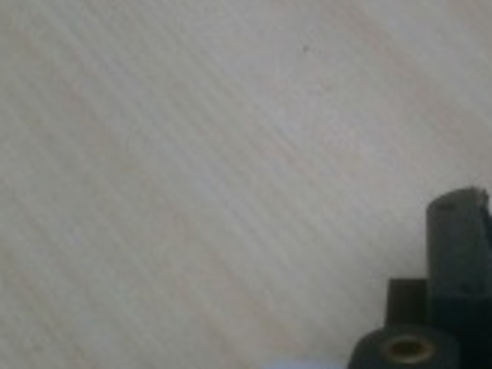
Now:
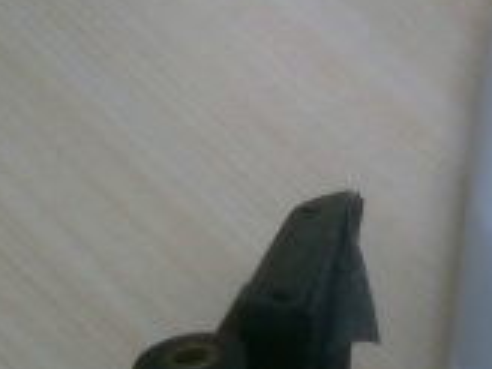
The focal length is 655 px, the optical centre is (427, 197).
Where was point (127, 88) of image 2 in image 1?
[264, 201]
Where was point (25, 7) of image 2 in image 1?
[143, 84]
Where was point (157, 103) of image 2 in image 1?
[302, 225]
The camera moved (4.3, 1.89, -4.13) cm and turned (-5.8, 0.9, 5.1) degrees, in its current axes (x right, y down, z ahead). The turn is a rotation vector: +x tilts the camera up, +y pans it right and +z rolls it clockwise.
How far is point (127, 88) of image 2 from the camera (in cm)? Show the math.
Match in image 1: (264, 201)
Lens distortion: small
With the camera's turn undone = (264, 201) rotated by (5.8, -0.9, -5.1) degrees = (251, 150)
Parallax in x = 251 - 127 = 124 px
Pixels from centre = 251 - 427 = -176 px
Depth = (focal length * move right - pixels from centre * move ahead) / parallax = (655 * 4.3 - (-176) * (-4.13)) / 124 = (2816.5 - 726.88) / 124 = 2089.62 / 124 = 16.9 cm
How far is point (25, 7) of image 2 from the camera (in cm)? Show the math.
Match in image 1: (143, 84)
Lens distortion: small
With the camera's turn undone = (143, 84) rotated by (5.8, -0.9, -5.1) degrees = (112, 40)
Parallax in x = 112 - 25 = 87 px
Pixels from centre = 112 - 427 = -315 px
Depth = (focal length * move right - pixels from centre * move ahead) / parallax = (655 * 4.3 - (-315) * (-4.13)) / 87 = (2816.5 - 1300.95) / 87 = 1515.55 / 87 = 17.4 cm
